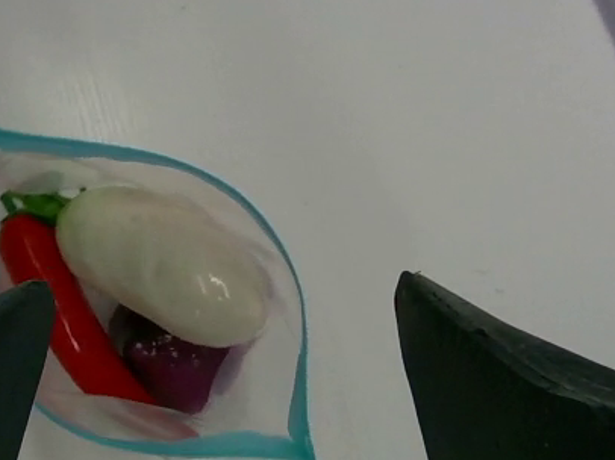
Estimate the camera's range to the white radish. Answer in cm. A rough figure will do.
about 28cm

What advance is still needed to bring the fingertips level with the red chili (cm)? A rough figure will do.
about 6cm

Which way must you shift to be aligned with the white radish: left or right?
left

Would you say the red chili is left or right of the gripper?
left

